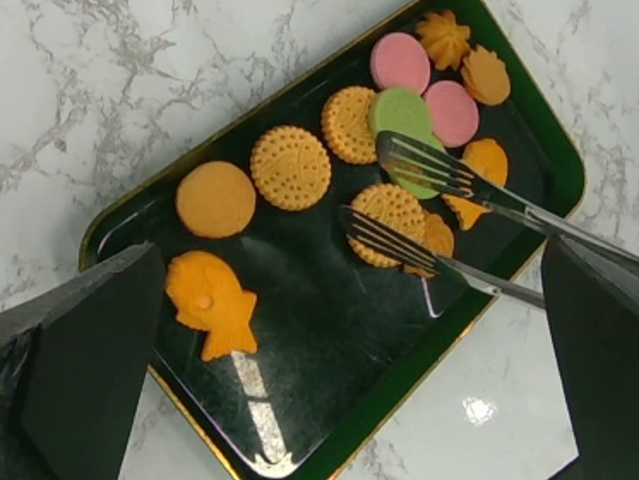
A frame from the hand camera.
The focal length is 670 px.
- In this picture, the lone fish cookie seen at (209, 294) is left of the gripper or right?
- left
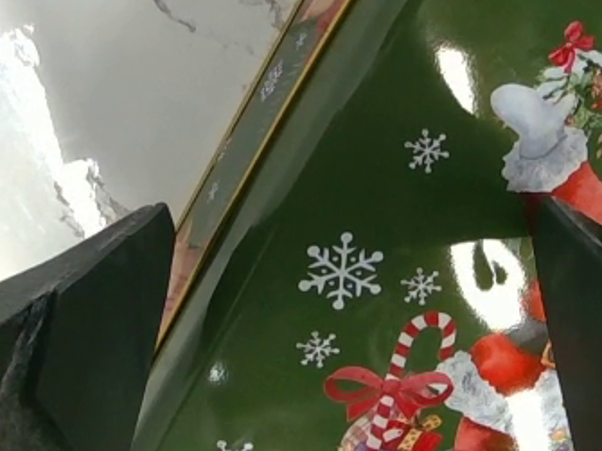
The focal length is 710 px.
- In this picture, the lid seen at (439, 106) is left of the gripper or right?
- right
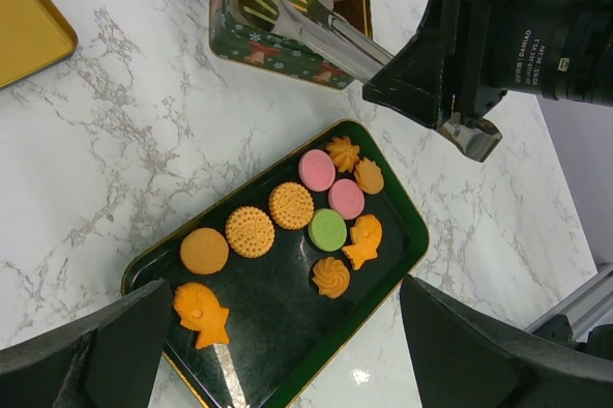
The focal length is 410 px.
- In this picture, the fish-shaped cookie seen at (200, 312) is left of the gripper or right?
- left
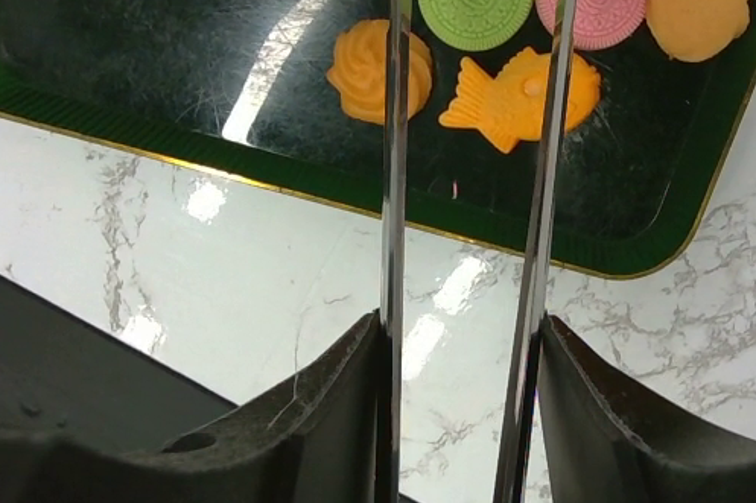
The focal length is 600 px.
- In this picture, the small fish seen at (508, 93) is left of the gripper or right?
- right
